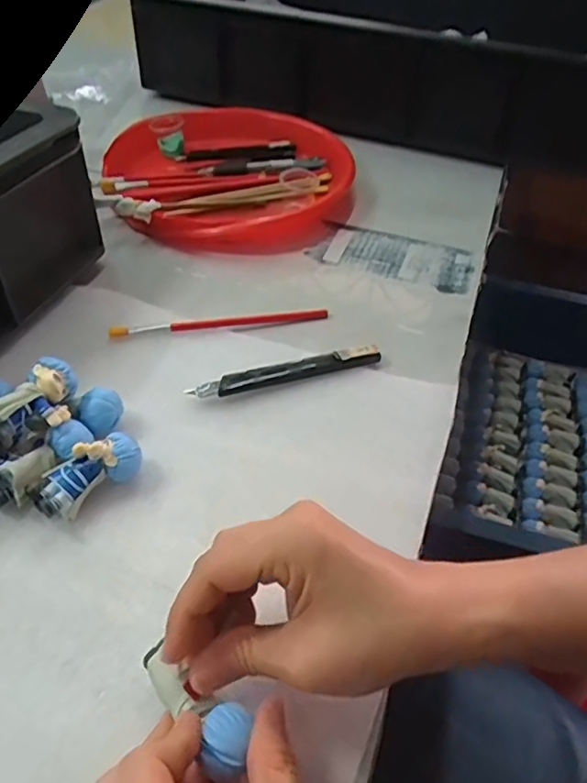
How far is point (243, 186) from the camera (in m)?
0.60
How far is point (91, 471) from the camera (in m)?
0.33
